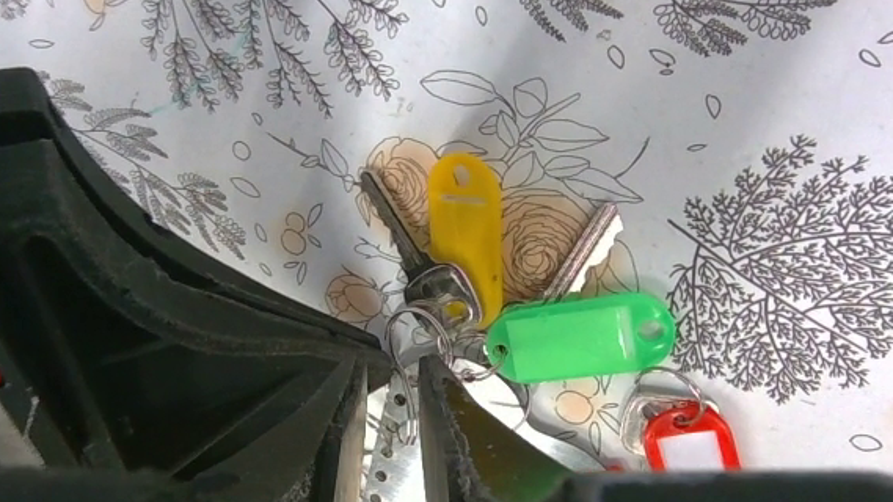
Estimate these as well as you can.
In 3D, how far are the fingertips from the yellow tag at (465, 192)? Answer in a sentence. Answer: I estimate 4.9 centimetres.
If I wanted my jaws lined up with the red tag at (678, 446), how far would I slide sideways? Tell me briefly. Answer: From here, 7.6 centimetres right.
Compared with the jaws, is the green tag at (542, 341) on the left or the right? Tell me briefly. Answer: Easy: right.
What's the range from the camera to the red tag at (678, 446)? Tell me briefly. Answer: Estimated at 16.2 centimetres.
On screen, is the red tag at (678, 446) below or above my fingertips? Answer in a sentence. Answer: In the picture, the red tag at (678, 446) is below the fingertips.
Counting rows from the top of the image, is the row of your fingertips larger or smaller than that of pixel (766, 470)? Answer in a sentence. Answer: The row number is smaller for the fingertips.
